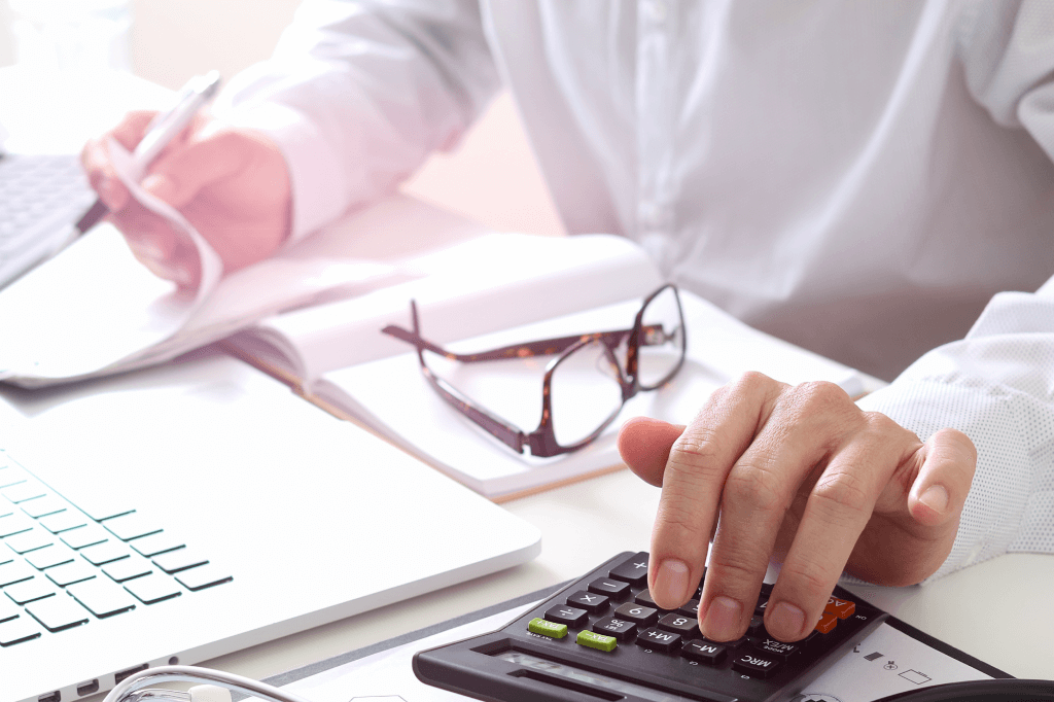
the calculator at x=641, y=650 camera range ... 0.52 m
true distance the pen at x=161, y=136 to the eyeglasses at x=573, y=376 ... 0.27 m
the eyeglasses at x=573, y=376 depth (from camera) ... 0.72 m
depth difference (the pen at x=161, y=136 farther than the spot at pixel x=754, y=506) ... 0.28 m
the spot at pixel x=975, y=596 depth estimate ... 0.58 m
